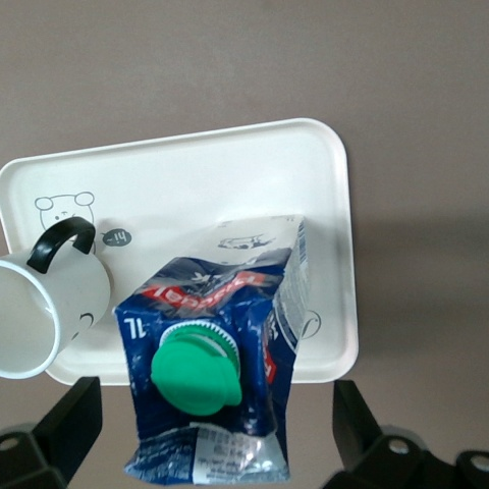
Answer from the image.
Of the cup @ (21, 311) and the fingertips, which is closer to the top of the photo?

the cup @ (21, 311)

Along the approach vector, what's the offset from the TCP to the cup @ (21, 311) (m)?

0.182 meters

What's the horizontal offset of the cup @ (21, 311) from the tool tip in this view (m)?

0.186 meters left

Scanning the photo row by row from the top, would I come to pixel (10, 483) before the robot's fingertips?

no

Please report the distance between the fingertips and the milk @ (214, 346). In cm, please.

3.6 centimeters

